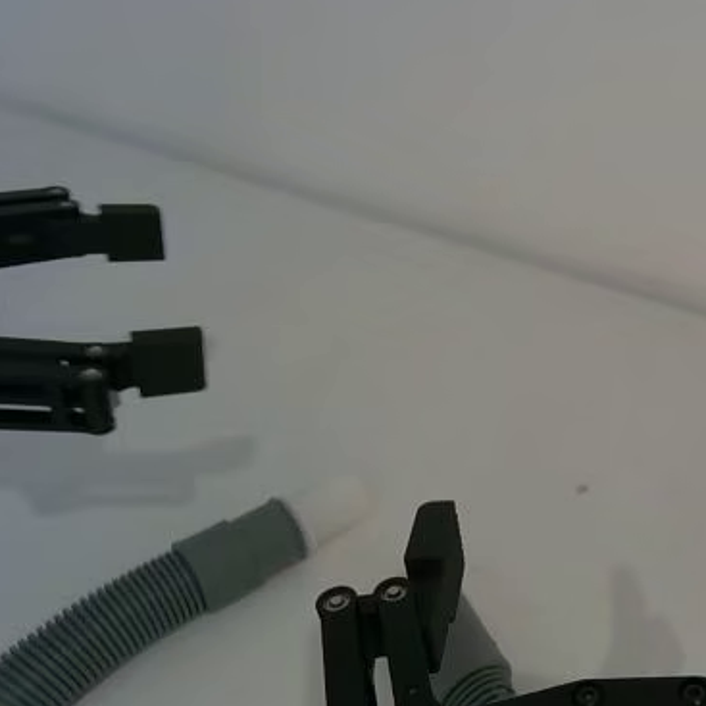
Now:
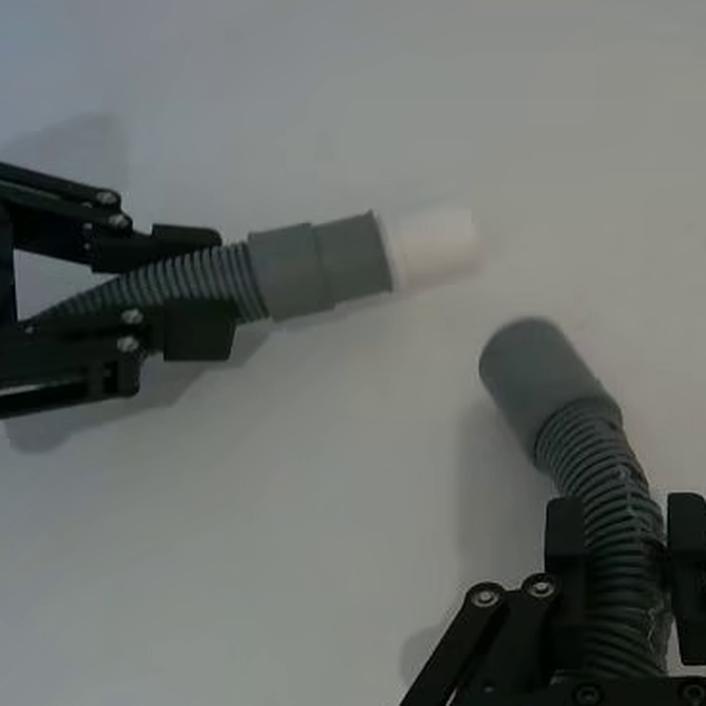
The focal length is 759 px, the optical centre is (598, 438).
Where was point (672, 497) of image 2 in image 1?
out of view
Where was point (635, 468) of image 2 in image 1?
out of view
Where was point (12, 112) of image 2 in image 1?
out of view
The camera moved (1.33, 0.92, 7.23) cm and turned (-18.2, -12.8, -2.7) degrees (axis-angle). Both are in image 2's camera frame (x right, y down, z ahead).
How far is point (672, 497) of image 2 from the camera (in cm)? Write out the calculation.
In image 1: out of view, so can't triangulate
Depth by eye ~ 16.6 cm
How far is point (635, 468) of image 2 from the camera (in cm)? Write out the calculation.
In image 1: out of view, so can't triangulate
Depth by eye ~ 17.0 cm
